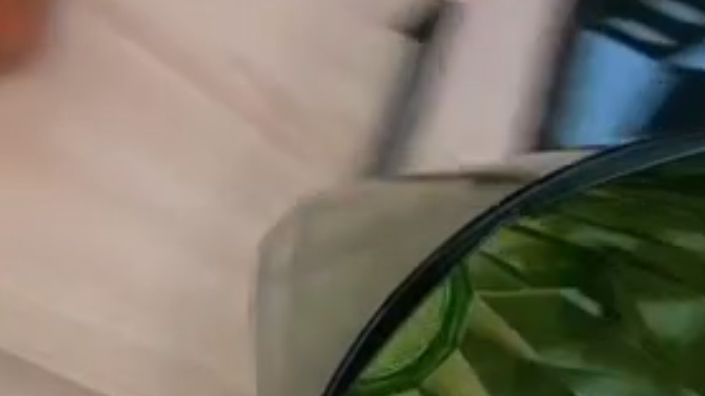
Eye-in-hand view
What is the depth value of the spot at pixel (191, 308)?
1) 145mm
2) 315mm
2
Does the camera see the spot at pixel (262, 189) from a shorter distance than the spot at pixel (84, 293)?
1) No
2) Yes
1
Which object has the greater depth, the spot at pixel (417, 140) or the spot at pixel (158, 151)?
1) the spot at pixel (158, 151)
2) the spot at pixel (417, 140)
2
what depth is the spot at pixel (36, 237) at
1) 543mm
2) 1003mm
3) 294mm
3
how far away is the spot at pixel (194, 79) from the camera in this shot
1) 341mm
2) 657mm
1
